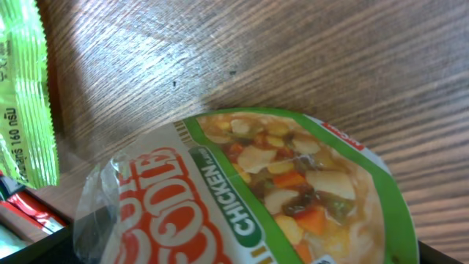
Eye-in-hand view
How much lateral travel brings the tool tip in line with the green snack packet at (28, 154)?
Something like 4.6 in to the left.

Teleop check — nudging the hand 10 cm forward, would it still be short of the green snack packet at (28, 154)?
no

